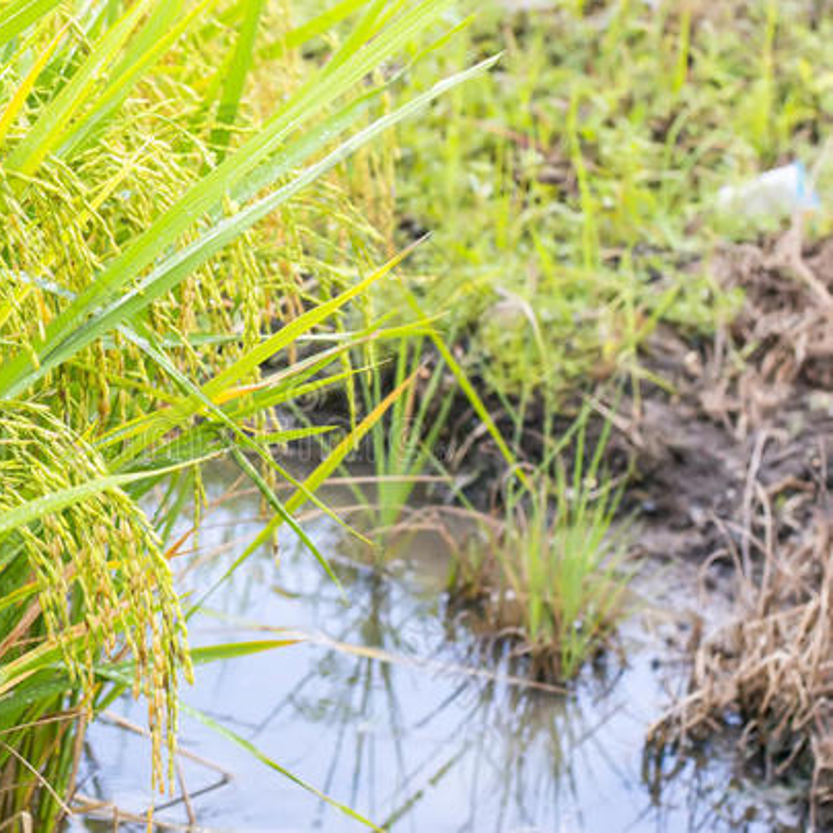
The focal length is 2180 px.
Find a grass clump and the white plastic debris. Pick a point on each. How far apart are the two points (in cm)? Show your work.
Grass clump: at (550, 562), depth ≈ 274.9 cm
White plastic debris: at (770, 194), depth ≈ 357.0 cm
Offset across the image ≈ 73.4 cm
Depth offset = 357.0 − 274.9 = 82.1 cm
Distance = √(offset across the image² + depth offset²) = √(73.4² + 82.1²) = 110.1 cm
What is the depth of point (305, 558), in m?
2.903
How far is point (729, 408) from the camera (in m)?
3.166
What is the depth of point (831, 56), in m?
4.021
